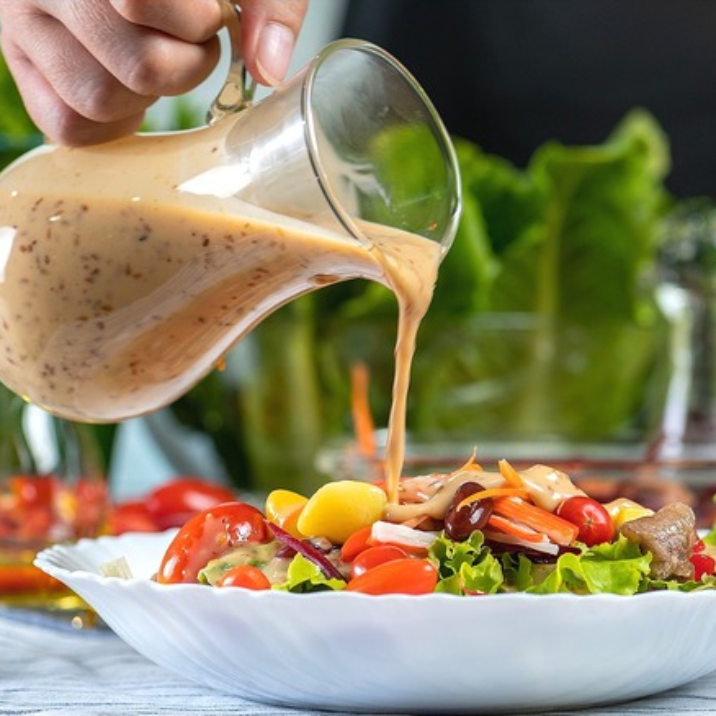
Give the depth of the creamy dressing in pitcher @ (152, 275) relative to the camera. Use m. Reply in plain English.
The depth is 0.734 meters.
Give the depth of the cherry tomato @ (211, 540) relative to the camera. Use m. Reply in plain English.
The depth is 0.726 meters.
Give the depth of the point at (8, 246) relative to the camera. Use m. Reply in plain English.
The depth is 0.750 meters.
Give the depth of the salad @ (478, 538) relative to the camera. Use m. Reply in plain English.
The depth is 0.702 meters.
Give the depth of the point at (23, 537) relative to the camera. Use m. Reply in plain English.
The depth is 0.864 meters.
